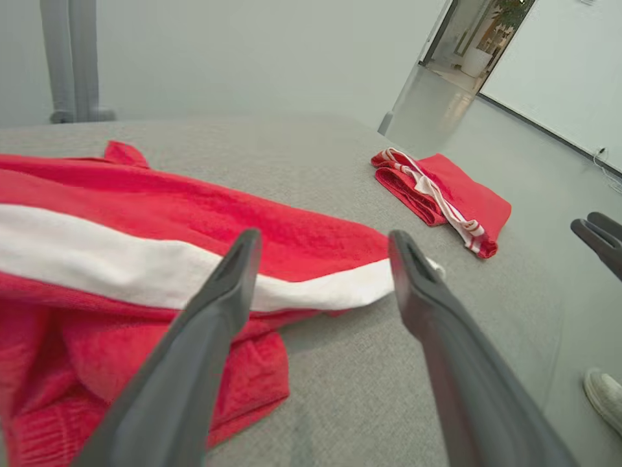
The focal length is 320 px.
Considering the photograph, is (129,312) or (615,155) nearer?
(129,312)

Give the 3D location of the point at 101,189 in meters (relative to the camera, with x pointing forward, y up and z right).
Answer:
(0.166, 0.024, -0.112)

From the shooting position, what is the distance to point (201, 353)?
69mm

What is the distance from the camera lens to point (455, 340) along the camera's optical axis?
67 millimetres

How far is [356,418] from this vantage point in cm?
19.1

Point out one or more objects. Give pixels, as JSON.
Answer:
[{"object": "loose garment", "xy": [91, 194]}]

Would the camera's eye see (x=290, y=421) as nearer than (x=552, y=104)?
Yes

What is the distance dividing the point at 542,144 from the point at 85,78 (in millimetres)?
3269

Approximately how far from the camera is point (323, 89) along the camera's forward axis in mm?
897

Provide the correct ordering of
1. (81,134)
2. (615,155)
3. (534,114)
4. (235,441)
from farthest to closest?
(534,114), (615,155), (81,134), (235,441)

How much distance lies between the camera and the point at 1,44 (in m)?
0.42

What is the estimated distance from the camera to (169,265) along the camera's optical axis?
12.4 cm

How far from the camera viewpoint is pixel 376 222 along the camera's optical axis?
34.1 cm

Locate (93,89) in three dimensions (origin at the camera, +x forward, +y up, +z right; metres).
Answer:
(0.542, 0.258, -0.388)

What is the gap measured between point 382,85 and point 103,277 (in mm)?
1120

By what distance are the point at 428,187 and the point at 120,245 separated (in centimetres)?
36.5

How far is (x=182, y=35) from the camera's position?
1.881 feet

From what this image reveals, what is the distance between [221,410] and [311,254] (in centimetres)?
10.3
